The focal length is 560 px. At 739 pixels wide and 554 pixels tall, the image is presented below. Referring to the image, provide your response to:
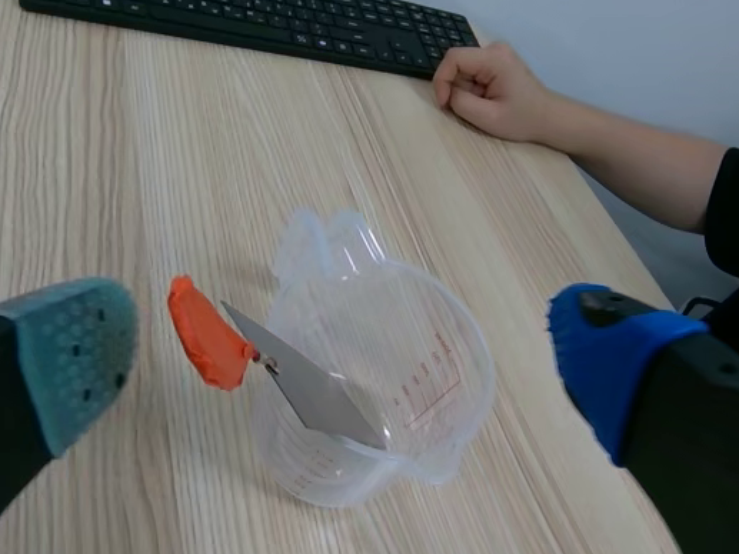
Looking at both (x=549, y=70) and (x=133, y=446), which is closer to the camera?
(x=133, y=446)

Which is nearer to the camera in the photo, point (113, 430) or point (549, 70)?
point (113, 430)

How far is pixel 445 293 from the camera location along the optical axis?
244 millimetres

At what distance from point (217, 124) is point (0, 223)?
0.156 m

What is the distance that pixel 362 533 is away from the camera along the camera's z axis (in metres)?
0.254

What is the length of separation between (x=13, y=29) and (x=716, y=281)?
772mm

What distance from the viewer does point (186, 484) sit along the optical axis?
0.243 metres

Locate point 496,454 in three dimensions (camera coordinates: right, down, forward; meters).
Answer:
(0.070, 0.099, 0.304)

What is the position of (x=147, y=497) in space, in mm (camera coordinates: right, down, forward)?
(-93, 93, 235)

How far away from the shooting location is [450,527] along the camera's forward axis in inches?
10.60

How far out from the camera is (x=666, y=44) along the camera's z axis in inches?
23.68

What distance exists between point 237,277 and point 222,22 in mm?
253

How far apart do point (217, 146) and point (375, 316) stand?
189 millimetres

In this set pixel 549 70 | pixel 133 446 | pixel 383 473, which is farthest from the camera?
pixel 549 70

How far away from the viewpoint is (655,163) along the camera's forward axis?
0.539m

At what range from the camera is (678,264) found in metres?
0.735

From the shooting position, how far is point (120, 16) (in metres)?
0.423
